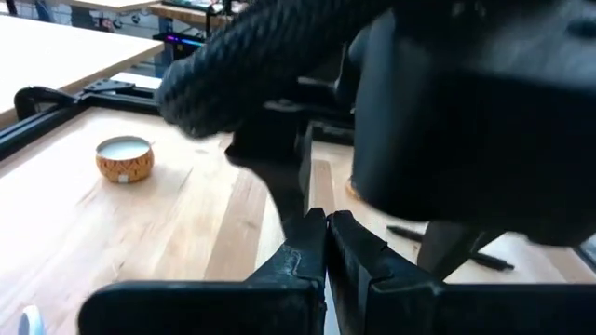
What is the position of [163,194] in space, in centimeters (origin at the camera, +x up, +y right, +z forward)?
(-2.8, -15.9, 35.0)

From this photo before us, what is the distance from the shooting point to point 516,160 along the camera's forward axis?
0.049 meters

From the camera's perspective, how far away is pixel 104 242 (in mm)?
281

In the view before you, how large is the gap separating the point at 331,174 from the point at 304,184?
31.6 cm

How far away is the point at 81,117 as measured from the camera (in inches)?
18.28

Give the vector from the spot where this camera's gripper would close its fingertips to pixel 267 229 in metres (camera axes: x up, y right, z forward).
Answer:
(-0.046, -0.046, 0.222)

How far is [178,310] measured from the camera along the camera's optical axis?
3.4 centimetres

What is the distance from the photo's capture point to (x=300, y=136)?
0.401 ft

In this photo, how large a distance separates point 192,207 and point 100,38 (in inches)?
35.01

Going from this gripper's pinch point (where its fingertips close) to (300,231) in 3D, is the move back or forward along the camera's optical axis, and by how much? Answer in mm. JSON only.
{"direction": "back", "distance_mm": 25}

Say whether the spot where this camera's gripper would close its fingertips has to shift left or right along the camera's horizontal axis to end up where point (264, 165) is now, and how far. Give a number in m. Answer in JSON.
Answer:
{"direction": "left", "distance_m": 0.024}

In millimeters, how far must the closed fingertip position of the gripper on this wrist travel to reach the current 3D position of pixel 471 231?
64

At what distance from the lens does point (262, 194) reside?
0.382 meters

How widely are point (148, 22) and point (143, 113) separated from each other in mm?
2574

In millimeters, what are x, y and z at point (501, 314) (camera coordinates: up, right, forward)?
(-17, 24, 35)

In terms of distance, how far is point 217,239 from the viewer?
0.308 meters

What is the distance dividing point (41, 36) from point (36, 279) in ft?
3.020

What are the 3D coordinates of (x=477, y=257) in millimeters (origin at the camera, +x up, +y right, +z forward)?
(-99, 203, 342)

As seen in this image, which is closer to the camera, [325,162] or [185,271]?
[185,271]

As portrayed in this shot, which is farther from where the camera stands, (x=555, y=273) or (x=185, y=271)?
(x=555, y=273)

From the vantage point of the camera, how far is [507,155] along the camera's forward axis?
48 millimetres

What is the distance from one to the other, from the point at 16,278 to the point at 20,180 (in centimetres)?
14.6

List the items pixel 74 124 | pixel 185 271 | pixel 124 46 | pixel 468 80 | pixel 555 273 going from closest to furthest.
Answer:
pixel 468 80
pixel 185 271
pixel 555 273
pixel 74 124
pixel 124 46

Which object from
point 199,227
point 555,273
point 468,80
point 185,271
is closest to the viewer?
point 468,80

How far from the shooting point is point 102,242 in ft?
0.922

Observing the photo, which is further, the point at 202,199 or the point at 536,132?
the point at 202,199

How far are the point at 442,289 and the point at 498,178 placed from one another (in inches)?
1.05
